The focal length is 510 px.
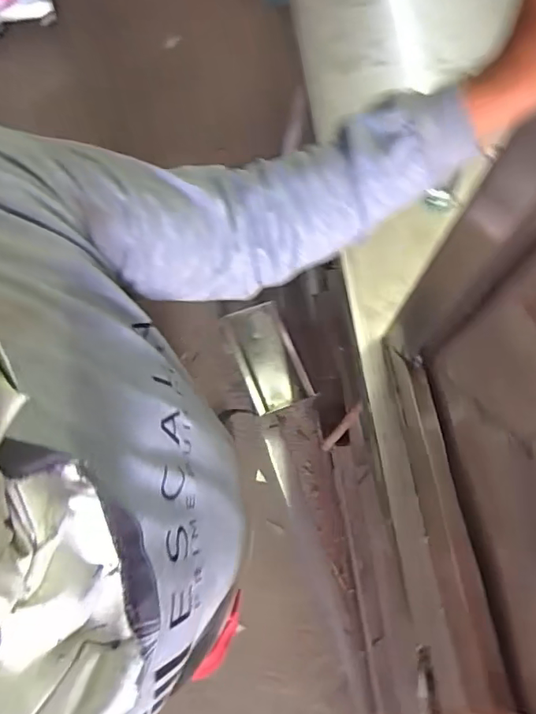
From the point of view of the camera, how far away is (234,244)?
1.369 feet

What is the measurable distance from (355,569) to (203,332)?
77.4 centimetres

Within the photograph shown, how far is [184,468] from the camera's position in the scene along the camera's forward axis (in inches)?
14.80

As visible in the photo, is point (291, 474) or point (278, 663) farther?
point (291, 474)

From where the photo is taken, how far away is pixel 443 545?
0.76 m

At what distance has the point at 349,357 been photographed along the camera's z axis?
151.3 cm

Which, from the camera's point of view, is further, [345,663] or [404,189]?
[345,663]

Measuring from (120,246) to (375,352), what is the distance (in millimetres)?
576

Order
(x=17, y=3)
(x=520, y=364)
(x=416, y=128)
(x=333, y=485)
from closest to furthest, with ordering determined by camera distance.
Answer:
(x=416, y=128)
(x=520, y=364)
(x=333, y=485)
(x=17, y=3)

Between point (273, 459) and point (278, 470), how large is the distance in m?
0.04

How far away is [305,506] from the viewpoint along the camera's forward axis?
1460 millimetres

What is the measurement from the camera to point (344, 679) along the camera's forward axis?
126.1 cm

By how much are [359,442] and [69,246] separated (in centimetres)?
128.4

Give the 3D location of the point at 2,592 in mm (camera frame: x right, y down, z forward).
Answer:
(-87, 77, 169)

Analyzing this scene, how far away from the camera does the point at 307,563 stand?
55.78 inches

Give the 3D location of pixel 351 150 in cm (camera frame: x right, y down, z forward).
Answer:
(6.2, -15.3, 38.3)

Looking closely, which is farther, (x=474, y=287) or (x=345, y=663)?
(x=345, y=663)

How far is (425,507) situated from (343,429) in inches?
20.35

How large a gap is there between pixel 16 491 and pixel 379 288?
755mm

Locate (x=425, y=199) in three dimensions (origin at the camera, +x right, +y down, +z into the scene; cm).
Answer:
(28.9, -28.9, 94.6)

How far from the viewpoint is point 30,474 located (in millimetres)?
212

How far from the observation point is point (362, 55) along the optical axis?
108.4 cm

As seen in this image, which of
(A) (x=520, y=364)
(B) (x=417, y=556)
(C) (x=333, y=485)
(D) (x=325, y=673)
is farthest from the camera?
(C) (x=333, y=485)
